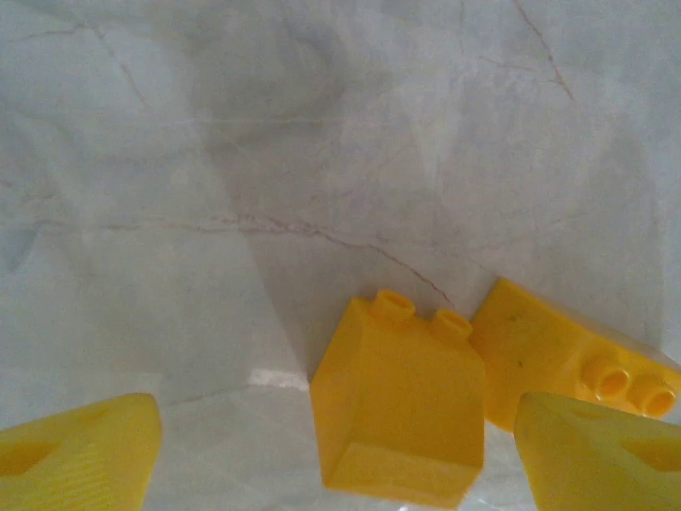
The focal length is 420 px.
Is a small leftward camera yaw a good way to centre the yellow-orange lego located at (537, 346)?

no

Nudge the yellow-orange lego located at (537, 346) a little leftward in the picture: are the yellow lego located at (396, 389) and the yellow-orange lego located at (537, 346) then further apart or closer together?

closer together

